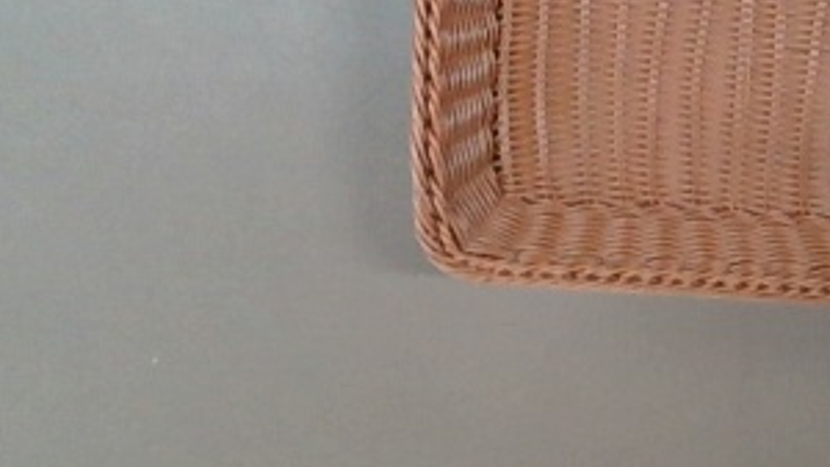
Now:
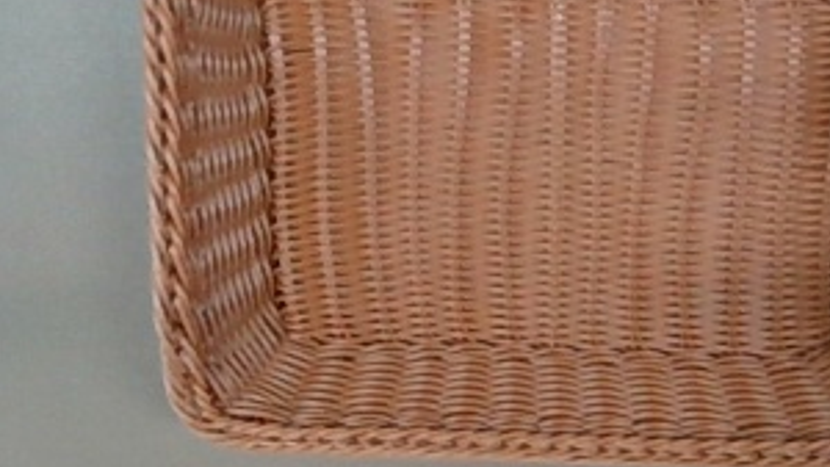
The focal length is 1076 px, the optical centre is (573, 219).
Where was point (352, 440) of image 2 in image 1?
[571, 275]
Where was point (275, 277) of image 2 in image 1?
[494, 144]
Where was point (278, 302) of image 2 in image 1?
[495, 166]
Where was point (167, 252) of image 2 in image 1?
[425, 107]
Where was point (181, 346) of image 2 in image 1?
[431, 190]
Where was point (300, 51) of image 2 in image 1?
out of view
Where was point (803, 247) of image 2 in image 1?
out of view
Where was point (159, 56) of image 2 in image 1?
out of view
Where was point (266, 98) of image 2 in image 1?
out of view
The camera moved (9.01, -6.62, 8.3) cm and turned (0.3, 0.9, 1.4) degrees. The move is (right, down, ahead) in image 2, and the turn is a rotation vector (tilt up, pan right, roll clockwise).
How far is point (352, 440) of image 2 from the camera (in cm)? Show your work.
Match in image 1: (571, 275)
Lens distortion: small
With the camera's turn undone = (571, 275) rotated by (-0.3, -0.9, -1.4) degrees = (556, 281)
Shift in x = 556 - 352 = 204 px
Pixels from centre = 556 - 573 = -17 px
Depth = (focal length * move right - pixels from centre * move ahead) / shift = (1076 * 9.01 - (-17) * 8.3) / 204 = (9694.76 - (-141.1)) / 204 = 9835.86 / 204 = 48.2 cm
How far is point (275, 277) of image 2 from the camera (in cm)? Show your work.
Match in image 1: (494, 144)
Lens distortion: small
With the camera's turn undone = (494, 144) rotated by (-0.3, -0.9, -1.4) degrees = (475, 152)
Shift in x = 475 - 275 = 200 px
Pixels from centre = 475 - 573 = -98 px
Depth = (focal length * move right - pixels from centre * move ahead) / shift = (1076 * 9.01 - (-98) * 8.3) / 200 = (9694.76 - (-813.4)) / 200 = 10508.16 / 200 = 52.5 cm
